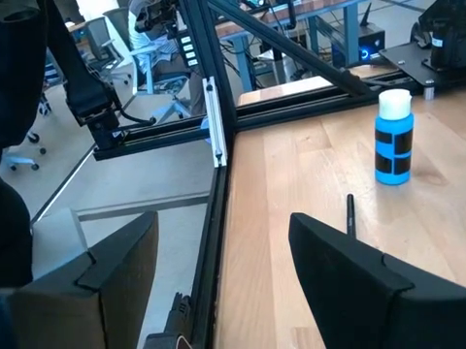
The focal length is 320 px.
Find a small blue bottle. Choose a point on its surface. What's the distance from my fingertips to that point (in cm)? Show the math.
Where the fingertips would meet: at (228, 226), depth ≈ 10.9 cm
Small blue bottle: at (394, 119), depth ≈ 30.8 cm
Forward = object depth - fingertip depth = 30.8 - 10.9 = 19.9 cm
Right of the fingertips ≈ 18.3 cm
Down from the fingertips ≈ -7.0 cm
Total distance = √(forward² + right² + down²) = √(19.9² + 18.3² + (-7.0)²) = 27.9 cm
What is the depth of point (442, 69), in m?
0.475
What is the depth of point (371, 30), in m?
1.970
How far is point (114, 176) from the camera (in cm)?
238.9
